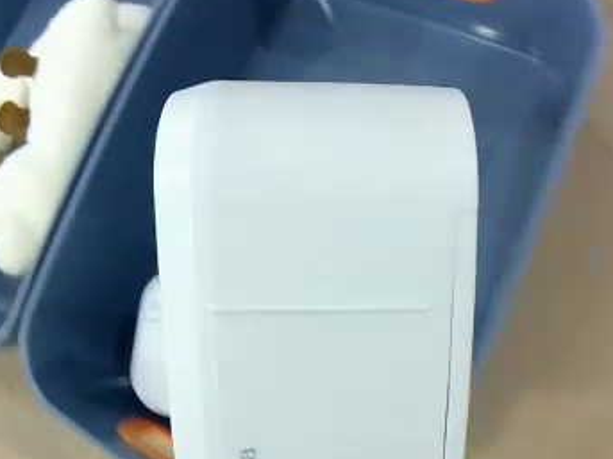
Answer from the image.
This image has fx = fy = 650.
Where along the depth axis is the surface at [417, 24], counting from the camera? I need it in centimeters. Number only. 36.3
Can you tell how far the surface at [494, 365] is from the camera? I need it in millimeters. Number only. 322
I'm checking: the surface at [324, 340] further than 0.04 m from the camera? yes
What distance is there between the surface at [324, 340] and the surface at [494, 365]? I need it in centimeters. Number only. 25.7
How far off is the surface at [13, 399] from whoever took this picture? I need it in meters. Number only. 0.400
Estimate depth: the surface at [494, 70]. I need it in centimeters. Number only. 34.7
